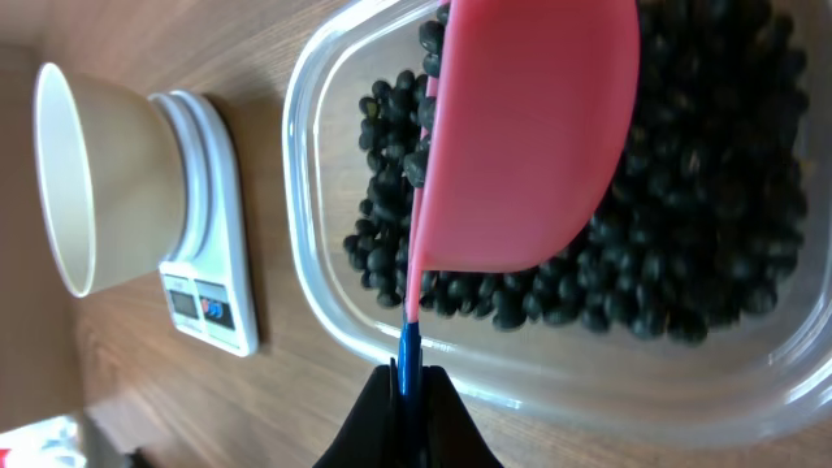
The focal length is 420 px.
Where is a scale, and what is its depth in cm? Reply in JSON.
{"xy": [203, 272], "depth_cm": 34.9}
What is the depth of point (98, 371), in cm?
80.7
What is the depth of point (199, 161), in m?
0.310
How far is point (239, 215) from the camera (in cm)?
32.8
